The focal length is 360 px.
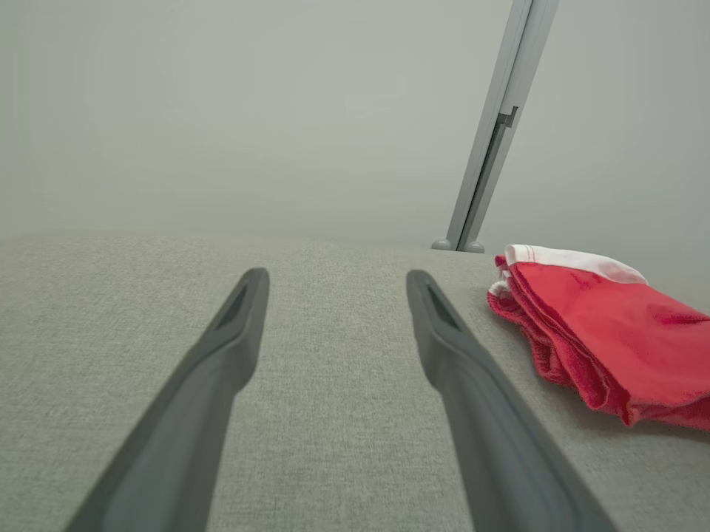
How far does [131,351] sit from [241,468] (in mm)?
116

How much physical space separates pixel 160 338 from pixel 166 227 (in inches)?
20.77

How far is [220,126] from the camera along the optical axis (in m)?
0.605

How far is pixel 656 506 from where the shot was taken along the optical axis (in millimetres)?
186

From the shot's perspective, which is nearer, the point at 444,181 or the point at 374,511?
the point at 374,511

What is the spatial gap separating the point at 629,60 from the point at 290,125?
573mm

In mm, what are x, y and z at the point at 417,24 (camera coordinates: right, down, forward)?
(96, -372, 539)

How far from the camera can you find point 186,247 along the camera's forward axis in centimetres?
37.4

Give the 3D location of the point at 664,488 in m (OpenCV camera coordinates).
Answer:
(0.170, 0.122, 0.195)

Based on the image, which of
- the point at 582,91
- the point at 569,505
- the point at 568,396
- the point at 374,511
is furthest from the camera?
the point at 582,91

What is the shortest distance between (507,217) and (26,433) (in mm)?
746

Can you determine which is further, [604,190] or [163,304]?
[604,190]

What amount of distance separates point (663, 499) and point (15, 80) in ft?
3.010

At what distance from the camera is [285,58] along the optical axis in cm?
55.6

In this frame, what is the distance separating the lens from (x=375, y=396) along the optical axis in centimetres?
22.5

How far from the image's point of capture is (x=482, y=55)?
564mm

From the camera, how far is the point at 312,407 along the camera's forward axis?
21.4 cm

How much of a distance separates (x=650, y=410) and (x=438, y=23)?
56.8cm

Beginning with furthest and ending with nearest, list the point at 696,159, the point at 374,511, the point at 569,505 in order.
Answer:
1. the point at 696,159
2. the point at 374,511
3. the point at 569,505

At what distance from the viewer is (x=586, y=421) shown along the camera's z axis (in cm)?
22.7

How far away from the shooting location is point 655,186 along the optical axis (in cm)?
69.3

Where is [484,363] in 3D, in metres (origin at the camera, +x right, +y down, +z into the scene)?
(0.026, 0.020, 0.073)

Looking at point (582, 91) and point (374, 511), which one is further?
point (582, 91)
